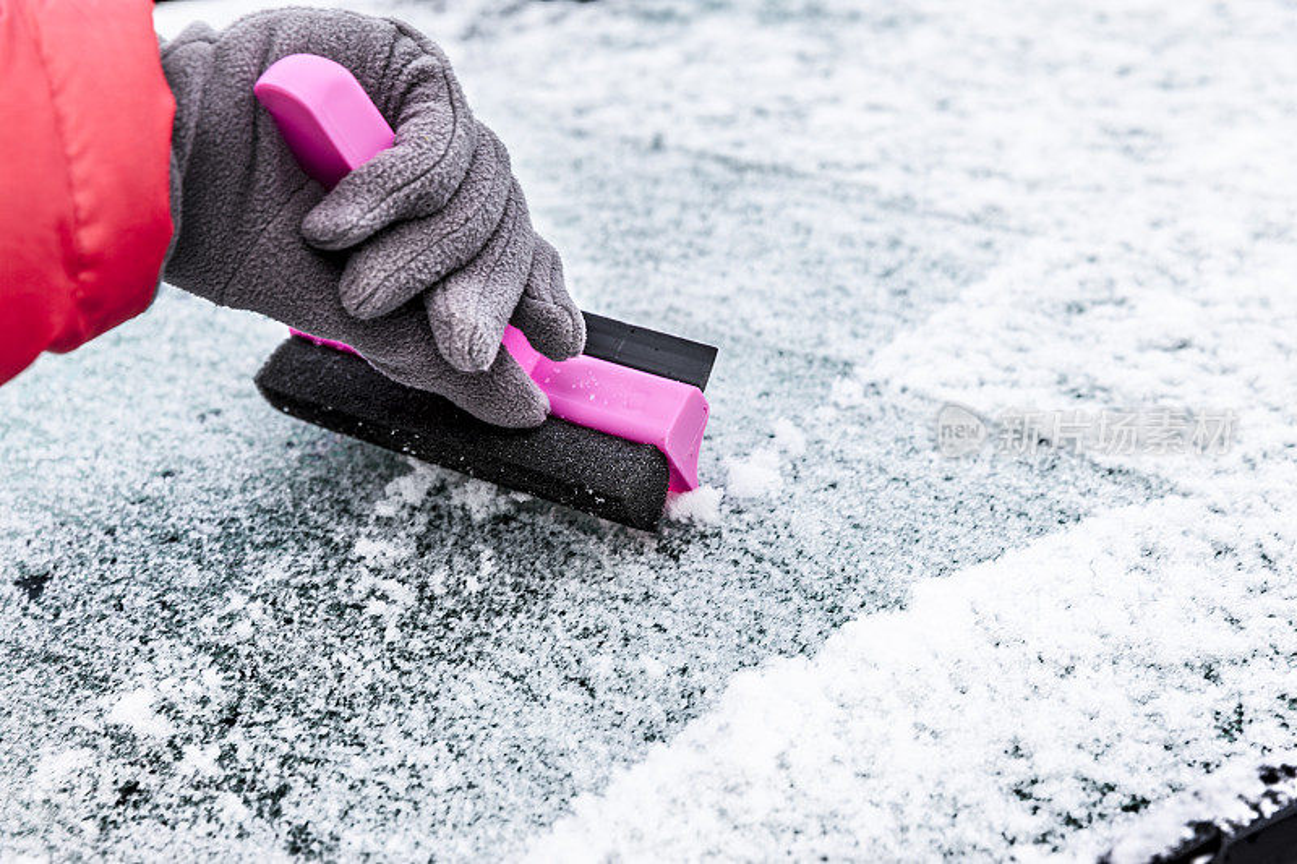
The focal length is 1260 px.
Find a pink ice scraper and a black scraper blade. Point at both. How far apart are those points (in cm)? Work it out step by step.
Pink ice scraper: pixel (589, 394), depth ≈ 35.8 cm
Black scraper blade: pixel (487, 444), depth ≈ 35.0 cm
Offset across the image ≈ 3.2 cm
Depth offset = 35.8 - 35.0 = 0.8 cm
Distance = sqrt(offset across the image^2 + depth offset^2) = sqrt(3.2^2 + 0.8^2) = 3.3 cm
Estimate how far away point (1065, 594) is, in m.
0.347
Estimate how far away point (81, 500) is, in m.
0.379
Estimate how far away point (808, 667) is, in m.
0.331
